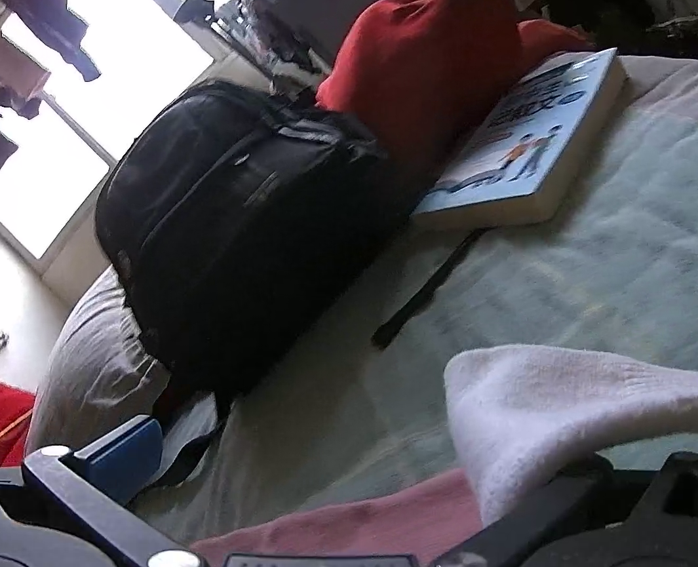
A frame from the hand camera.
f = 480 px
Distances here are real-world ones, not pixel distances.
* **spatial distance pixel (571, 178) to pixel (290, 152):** 0.262 m.
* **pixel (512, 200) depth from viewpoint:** 0.382 m.
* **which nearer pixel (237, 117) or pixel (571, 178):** Pixel (571, 178).
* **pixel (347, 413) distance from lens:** 0.363 m.
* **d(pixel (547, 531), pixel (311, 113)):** 0.538 m.
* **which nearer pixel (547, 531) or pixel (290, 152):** Pixel (547, 531).
